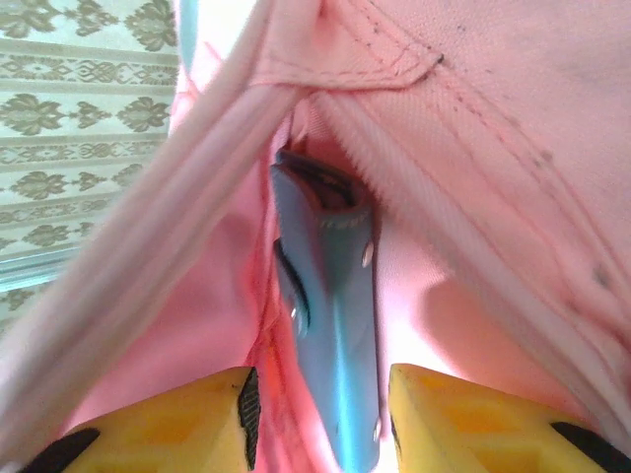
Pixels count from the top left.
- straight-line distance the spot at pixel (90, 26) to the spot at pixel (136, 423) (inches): 19.3
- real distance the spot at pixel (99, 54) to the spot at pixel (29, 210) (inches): 12.3
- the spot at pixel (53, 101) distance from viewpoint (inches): 18.5
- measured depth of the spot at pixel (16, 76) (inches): 16.8
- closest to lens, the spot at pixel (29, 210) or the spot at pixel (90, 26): spot at pixel (90, 26)
